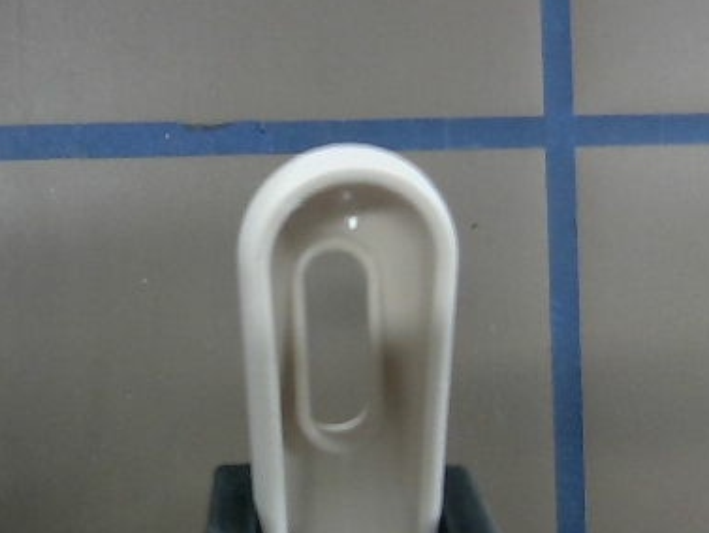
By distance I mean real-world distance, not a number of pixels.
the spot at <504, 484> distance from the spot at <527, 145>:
10.7 cm
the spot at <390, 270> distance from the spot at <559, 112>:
16.6 cm
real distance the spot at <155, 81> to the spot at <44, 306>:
7.3 cm
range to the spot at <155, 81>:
25.5 cm
